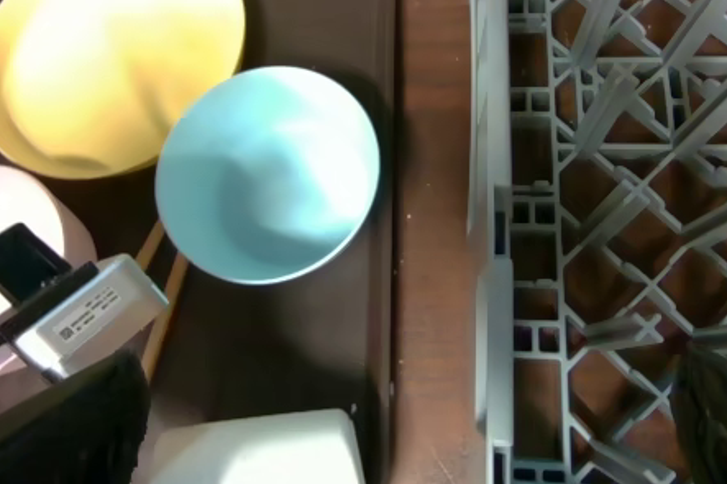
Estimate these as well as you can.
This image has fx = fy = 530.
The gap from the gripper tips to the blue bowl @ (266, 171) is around 24.2 cm.
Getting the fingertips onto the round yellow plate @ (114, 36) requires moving 19.9 cm to the left, 2.3 cm up and 30.6 cm forward.
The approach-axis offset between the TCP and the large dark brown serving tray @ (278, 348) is 16.1 cm.
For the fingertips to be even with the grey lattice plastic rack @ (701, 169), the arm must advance 20.1 cm.
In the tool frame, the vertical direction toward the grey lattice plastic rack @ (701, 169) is down.
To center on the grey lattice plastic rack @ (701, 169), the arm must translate right.
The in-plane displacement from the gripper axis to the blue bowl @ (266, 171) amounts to 8.0 cm to the left and 4.5 cm down.
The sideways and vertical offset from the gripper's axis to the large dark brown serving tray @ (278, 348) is 6.8 cm to the left and 12.5 cm down.
